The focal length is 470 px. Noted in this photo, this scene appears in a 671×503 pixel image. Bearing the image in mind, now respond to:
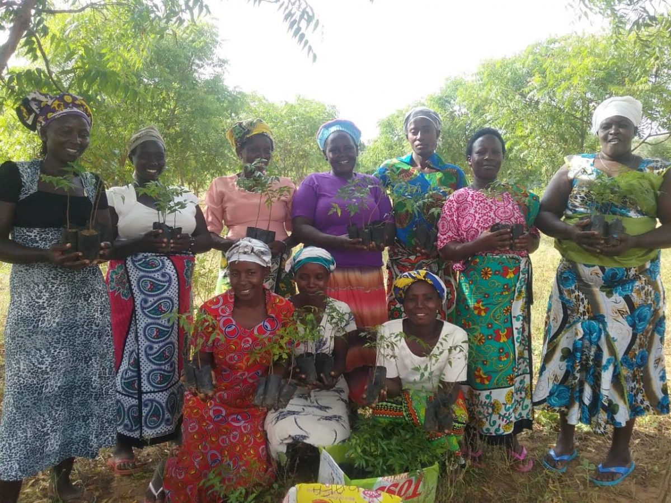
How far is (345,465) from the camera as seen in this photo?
2623 millimetres

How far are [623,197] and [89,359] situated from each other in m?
3.15

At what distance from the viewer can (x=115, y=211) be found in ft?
9.70

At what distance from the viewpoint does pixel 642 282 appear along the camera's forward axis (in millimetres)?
2770

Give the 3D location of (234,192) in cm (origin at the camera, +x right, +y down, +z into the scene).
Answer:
(-74, -43, 343)

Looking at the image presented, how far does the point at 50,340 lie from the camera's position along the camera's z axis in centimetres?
241

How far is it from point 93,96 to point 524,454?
3.68m

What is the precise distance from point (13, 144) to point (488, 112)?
11666 millimetres

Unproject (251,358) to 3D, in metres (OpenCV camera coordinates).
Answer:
(-0.48, 0.61, 2.67)

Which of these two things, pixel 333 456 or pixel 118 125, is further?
pixel 118 125

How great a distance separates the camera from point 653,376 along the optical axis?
2.86 metres

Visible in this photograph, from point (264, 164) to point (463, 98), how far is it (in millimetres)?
14166

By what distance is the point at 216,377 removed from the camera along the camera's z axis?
8.95 ft

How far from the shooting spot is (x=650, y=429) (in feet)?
11.7

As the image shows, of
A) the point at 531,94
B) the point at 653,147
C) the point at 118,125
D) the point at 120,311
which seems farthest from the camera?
the point at 653,147

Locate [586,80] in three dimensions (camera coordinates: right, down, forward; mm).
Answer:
(4926, -3347, 9169)

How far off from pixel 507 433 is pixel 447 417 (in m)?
0.70

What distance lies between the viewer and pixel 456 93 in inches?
715

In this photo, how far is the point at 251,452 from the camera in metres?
2.65

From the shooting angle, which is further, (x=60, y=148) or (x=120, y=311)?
(x=120, y=311)

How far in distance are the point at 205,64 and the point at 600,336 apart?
1110cm

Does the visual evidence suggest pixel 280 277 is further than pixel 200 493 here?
Yes

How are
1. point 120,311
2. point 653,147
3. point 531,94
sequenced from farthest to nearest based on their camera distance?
point 653,147, point 531,94, point 120,311
